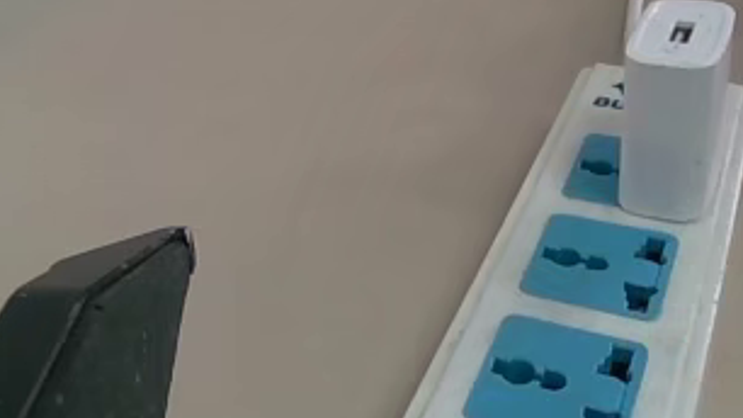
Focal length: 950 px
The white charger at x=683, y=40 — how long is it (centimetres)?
5.9
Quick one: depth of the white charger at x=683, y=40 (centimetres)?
24.0
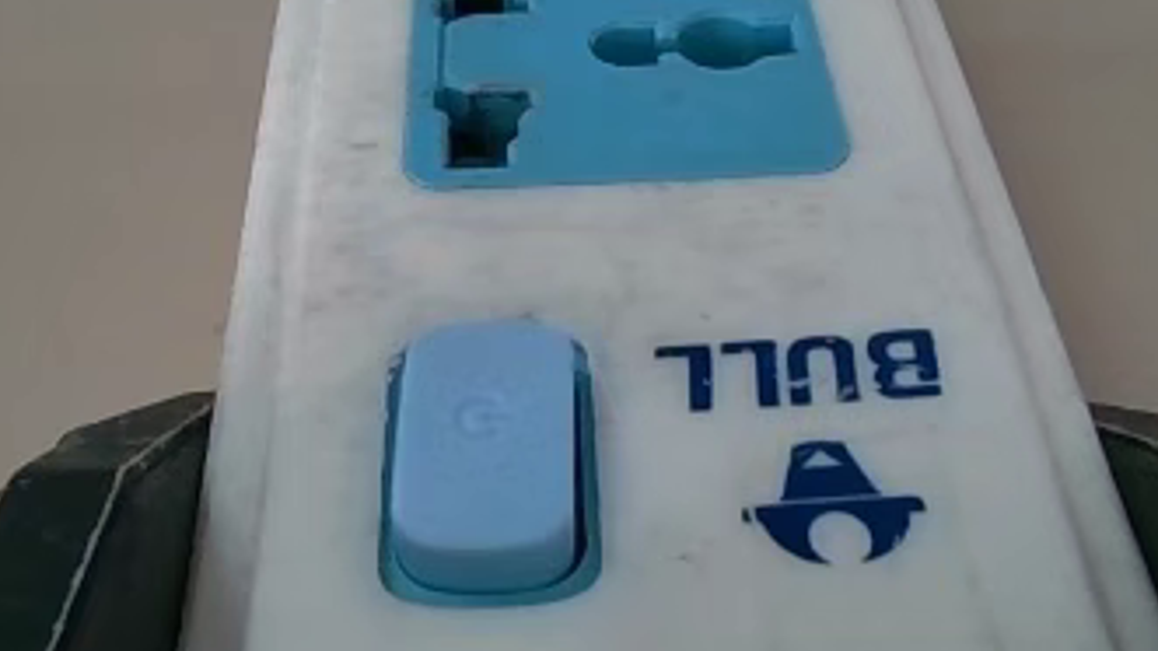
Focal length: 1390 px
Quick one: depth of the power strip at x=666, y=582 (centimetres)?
7.5
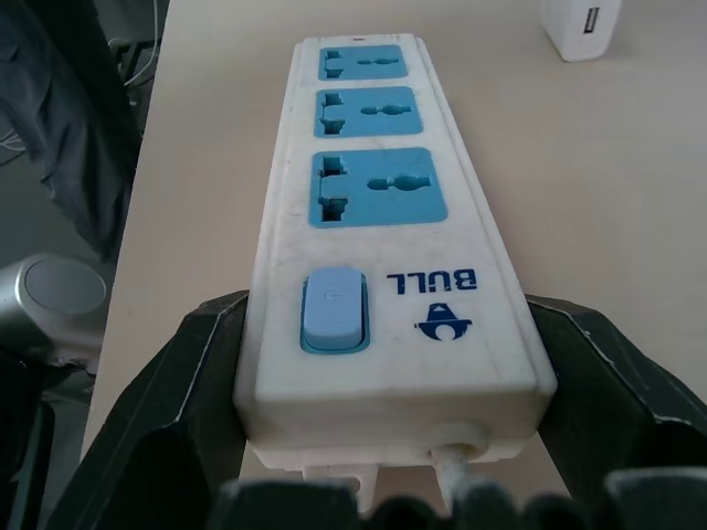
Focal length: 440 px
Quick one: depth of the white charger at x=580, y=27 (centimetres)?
19.5
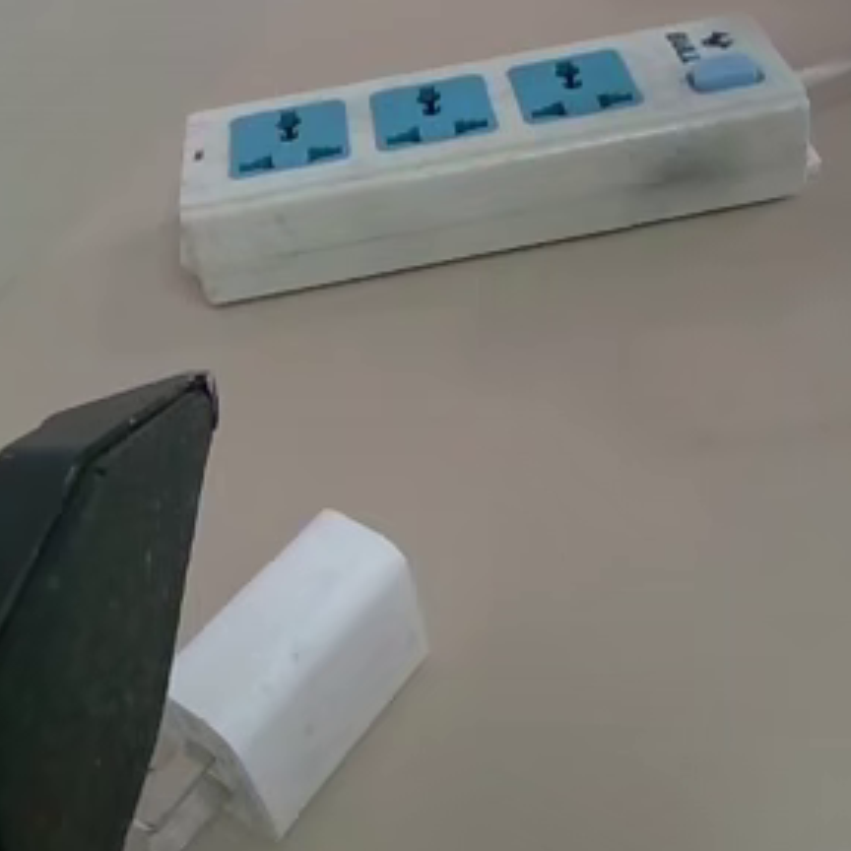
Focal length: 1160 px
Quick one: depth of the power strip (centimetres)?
31.7
